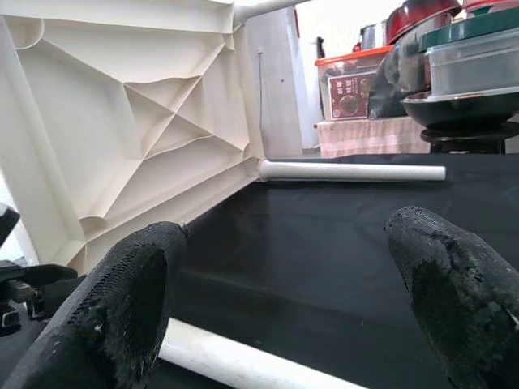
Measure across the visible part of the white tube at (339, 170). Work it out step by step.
Actual size ≈ 34.5 cm
Opposite edges: (259, 170), (445, 171)
Apparent size = √((445 − 259)² + (171 − 170)²) = 186 px
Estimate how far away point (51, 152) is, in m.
0.325
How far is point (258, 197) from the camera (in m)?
0.635
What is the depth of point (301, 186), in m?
0.661
